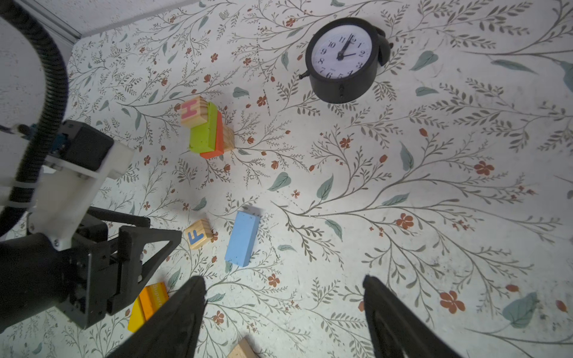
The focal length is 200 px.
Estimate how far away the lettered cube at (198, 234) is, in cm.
26.7
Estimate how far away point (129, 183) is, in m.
0.37
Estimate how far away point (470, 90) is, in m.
0.22
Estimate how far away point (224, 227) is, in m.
0.28
